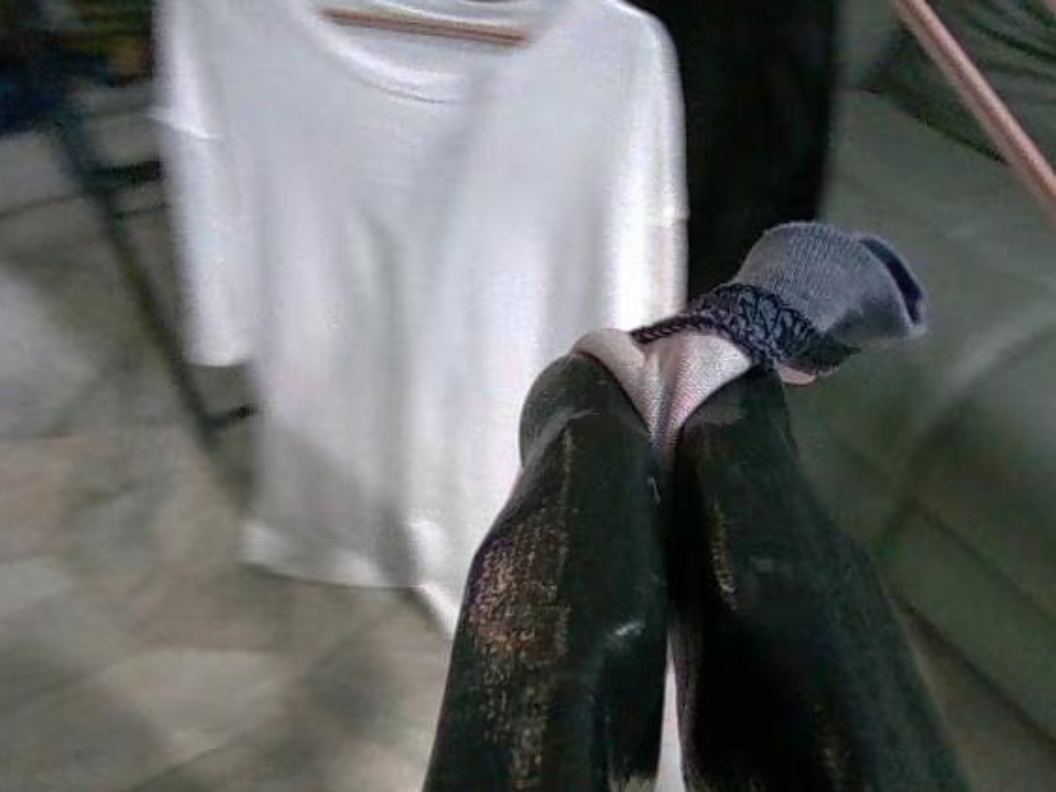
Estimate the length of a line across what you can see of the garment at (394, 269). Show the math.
Actual size ~ 46.9 cm
Edge pixels: (185, 272), (684, 265)
Size in the image = sqrt((684 - 185)**2 + (272 - 265)**2) = 499 px
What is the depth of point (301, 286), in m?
0.707
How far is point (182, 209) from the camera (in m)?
0.681
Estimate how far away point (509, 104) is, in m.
0.568
